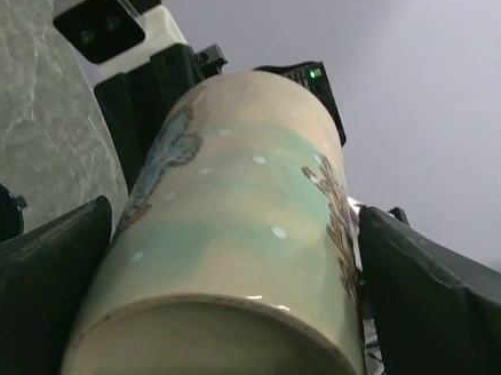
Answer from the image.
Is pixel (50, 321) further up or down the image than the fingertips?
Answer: Down.
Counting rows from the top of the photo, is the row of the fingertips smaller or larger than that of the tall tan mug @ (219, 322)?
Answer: Smaller.
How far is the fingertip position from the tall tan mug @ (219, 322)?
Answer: About 5.7 centimeters.
